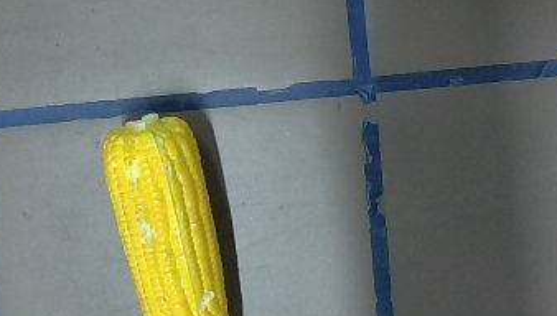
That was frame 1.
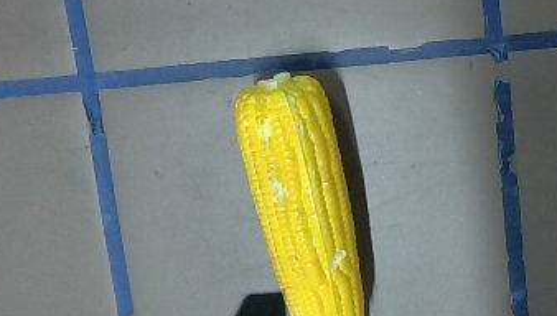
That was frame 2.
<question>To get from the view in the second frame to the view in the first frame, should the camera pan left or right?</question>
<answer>right</answer>
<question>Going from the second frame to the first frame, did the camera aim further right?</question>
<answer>yes</answer>
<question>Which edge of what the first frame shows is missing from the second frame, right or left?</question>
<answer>right</answer>
